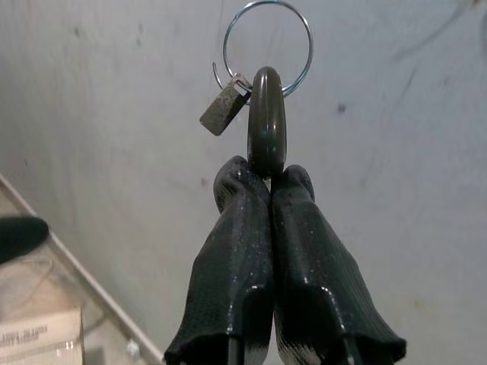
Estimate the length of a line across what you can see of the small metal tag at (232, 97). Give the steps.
True size ≈ 2.2 cm
Edge pixels: (207, 129), (246, 80)
Size in pixels = sqrt((246 - 207)^2 + (129 - 80)^2) = 63 px
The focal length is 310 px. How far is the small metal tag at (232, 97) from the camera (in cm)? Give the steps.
Distance = focal length * true size / size in pixels = 310 * 2.2 / 63 = 10.8 cm
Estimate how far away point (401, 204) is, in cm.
32.5
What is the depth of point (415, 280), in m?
0.33
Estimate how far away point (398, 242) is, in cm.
33.6
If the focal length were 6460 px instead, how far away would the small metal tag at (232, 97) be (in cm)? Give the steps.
Distance = focal length * true size / size in pixels = 6460 * 2.2 / 63 = 225.6 cm
